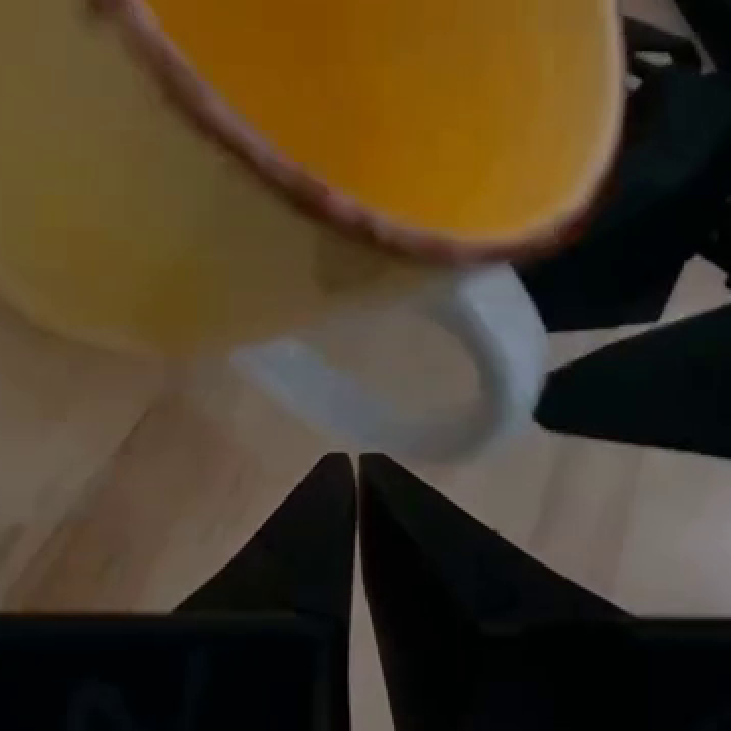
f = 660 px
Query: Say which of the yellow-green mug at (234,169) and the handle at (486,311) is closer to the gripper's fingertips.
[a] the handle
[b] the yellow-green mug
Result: [a] the handle
